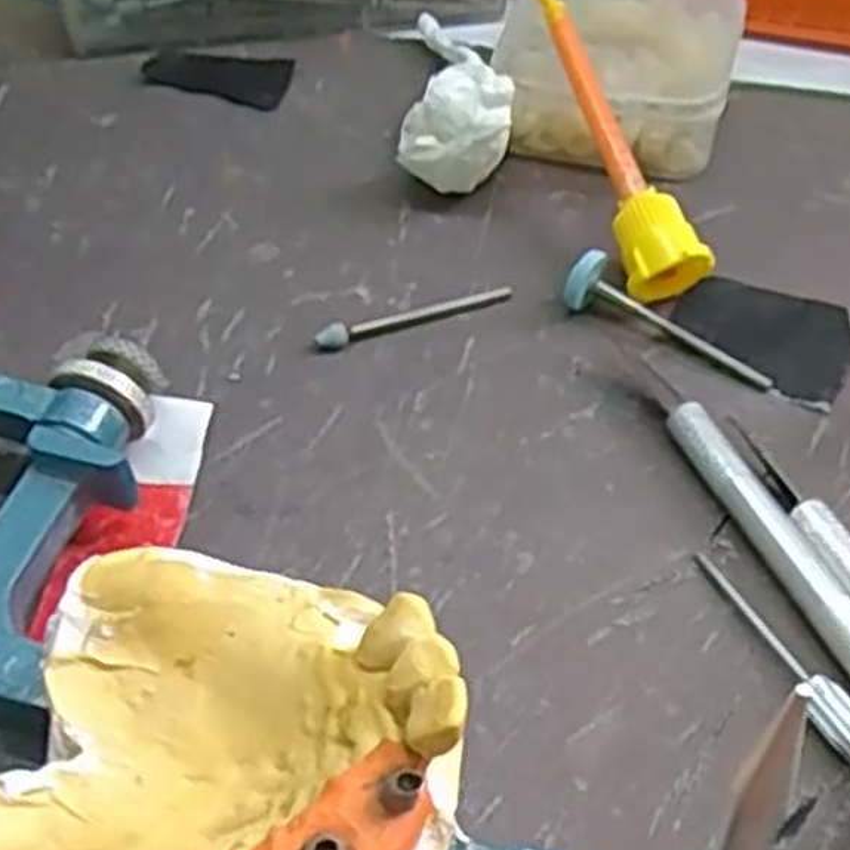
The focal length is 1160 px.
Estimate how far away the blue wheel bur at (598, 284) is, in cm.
23.5
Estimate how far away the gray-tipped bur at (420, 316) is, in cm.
24.1
